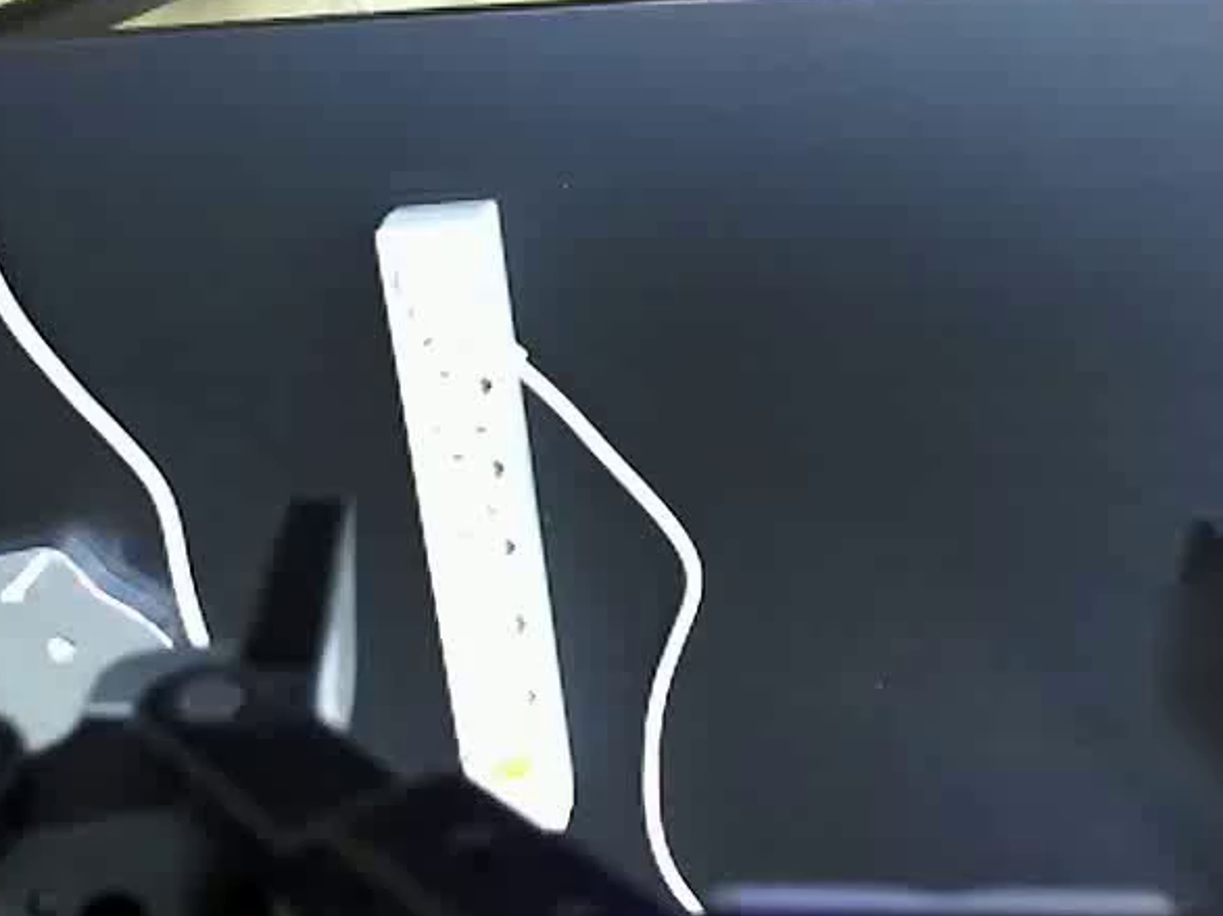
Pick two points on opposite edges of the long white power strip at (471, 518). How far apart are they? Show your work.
Physical size ≈ 5.6 cm
Edges: (422, 526), (537, 508)
Apparent size = √((537 − 422)² + (526 − 508)²) = 116 px
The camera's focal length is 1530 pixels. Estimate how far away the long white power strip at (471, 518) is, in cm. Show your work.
Depth = focal length × physical size ÷ apparent size = 1530 × 5.6 ÷ 116 = 73.9 cm
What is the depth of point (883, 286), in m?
0.68
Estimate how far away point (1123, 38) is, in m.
0.63
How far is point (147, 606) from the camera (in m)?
0.81
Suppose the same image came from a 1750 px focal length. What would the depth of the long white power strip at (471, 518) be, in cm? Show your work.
Depth = focal length × physical size ÷ apparent size = 1750 × 5.6 ÷ 116 = 84.5 cm
